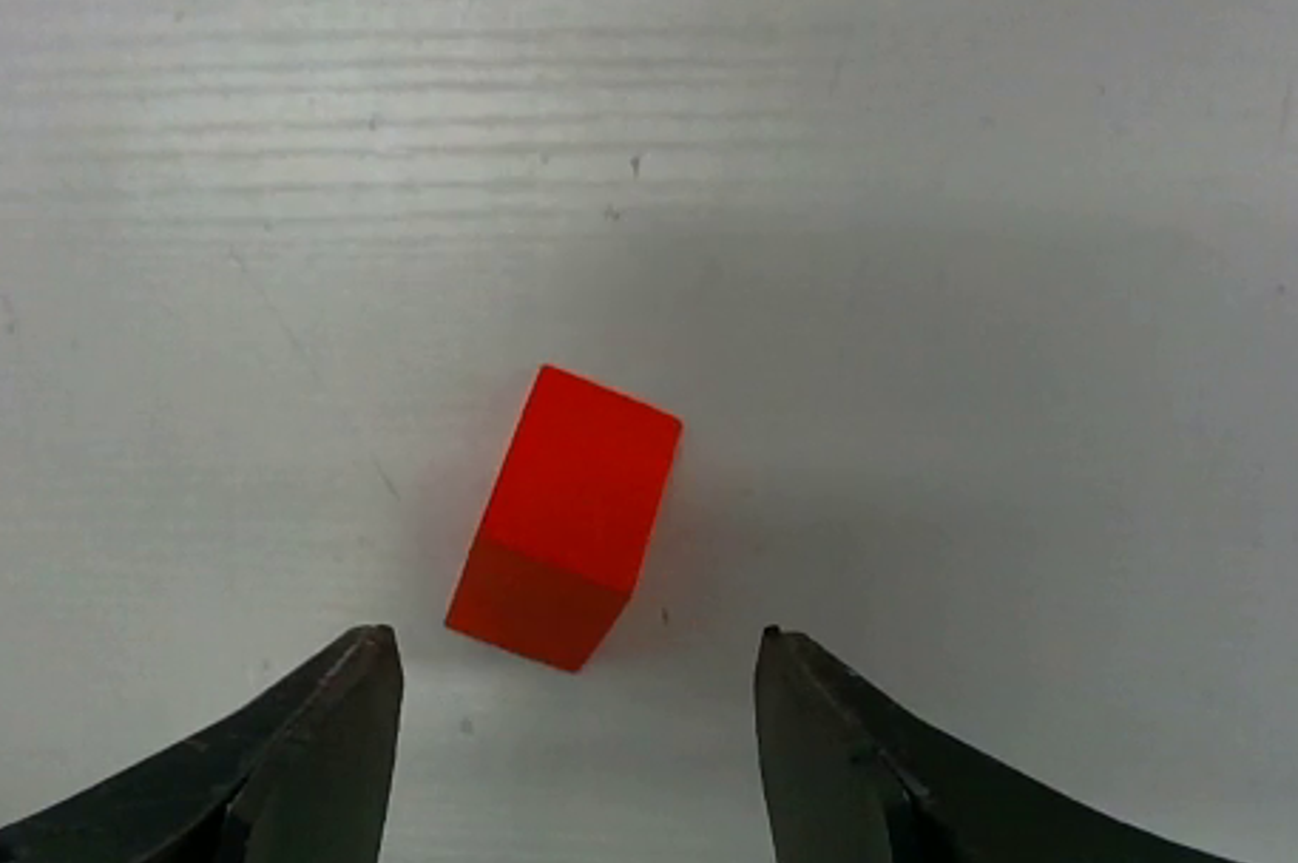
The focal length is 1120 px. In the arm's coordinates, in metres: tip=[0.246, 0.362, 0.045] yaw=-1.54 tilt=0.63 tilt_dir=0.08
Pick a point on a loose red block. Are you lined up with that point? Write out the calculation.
Loose red block: at (569, 515)
Where the gripper would land if lowered vertically: (580, 608)
Gap right in the picture ≈ -0.002 m
Gap up in the picture ≈ 0.014 m
Picture right, in the arm's axes = (cos(yaw), sin(yaw)) = (cos(-1.54), sin(-1.54)) = (0.031, -1.000)
Picture up, in the arm's axes = (-sin(yaw), cos(yaw)) = (1.000, 0.031)
Move = gap right * picture right + gap up * picture up = -0.002 * (0.031, -1.000) + 0.014 * (1.000, 0.031) = (0.014, 0.002) m
Goal = tip + move = (0.246, 0.362) + (0.014, 0.002) = (0.260, 0.364) m
Distance to move = sqrt(0.014^2 + 0.002^2) = 0.014 m
Lined up (within 0.02 m)? 0.014 < 0.02, so yes
